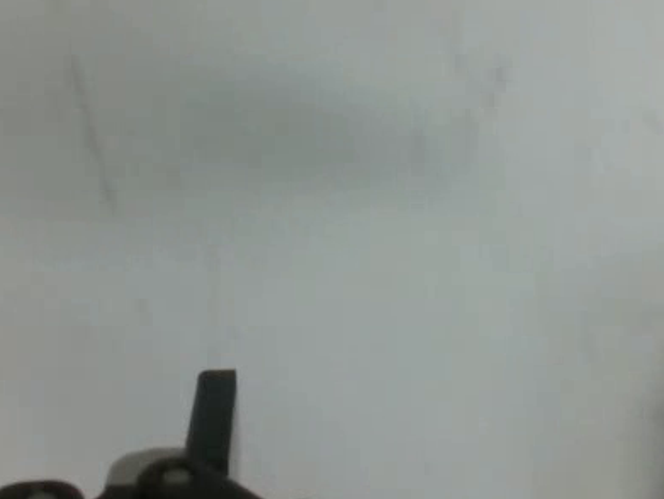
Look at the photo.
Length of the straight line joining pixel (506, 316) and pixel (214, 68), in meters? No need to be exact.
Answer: 0.14 meters
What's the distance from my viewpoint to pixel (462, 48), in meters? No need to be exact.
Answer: 0.39 meters
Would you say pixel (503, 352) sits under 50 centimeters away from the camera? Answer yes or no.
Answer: yes
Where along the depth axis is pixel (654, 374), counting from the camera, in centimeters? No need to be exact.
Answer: 37 centimeters
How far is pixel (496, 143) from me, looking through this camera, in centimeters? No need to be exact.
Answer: 38 centimeters
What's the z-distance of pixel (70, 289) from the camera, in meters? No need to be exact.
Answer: 0.38 meters
